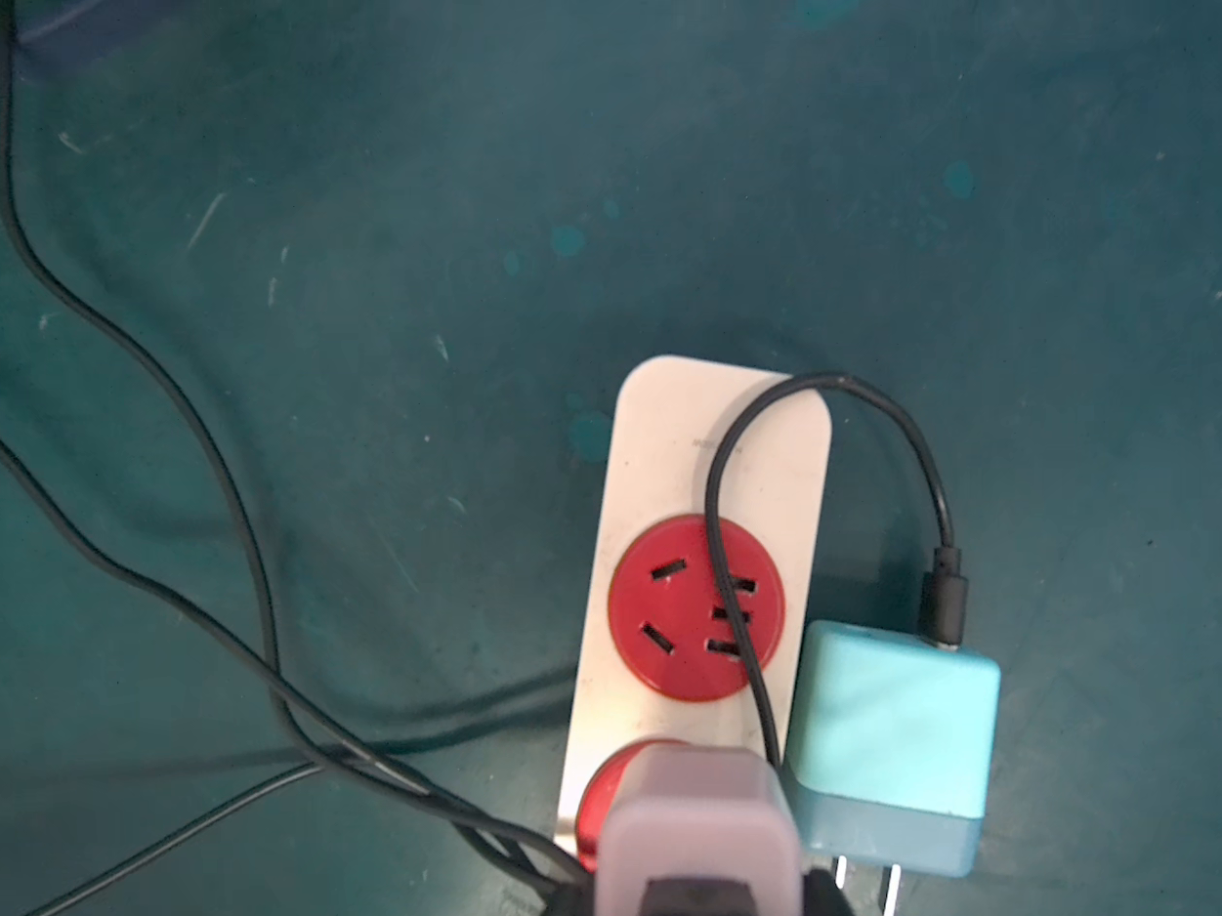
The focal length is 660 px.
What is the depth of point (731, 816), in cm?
7.1
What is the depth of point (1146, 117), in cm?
16.2
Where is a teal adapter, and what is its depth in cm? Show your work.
Pixel: (896, 700)
Endpoints: (789, 733), (988, 764)
Span in pixels = √((988 − 789)² + (764 − 733)²) = 201 px
Actual span ≈ 4.4 cm
Distance = focal length × actual span ÷ span in pixels = 660 × 4.4 ÷ 201 = 14.4 cm
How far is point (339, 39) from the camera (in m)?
0.164
